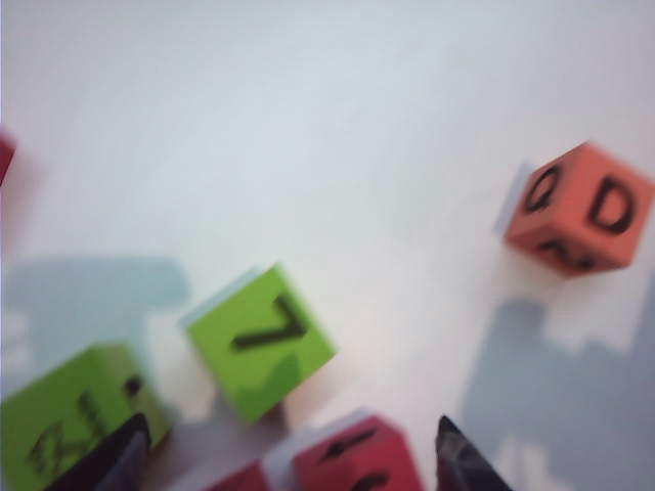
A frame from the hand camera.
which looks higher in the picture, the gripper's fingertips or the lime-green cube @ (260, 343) The lime-green cube @ (260, 343)
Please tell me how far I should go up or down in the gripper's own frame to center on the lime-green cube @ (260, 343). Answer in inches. 2.3 inches down
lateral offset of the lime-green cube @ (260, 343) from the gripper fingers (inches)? 1.0 inches left
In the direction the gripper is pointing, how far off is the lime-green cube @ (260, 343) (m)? Around 0.095 meters
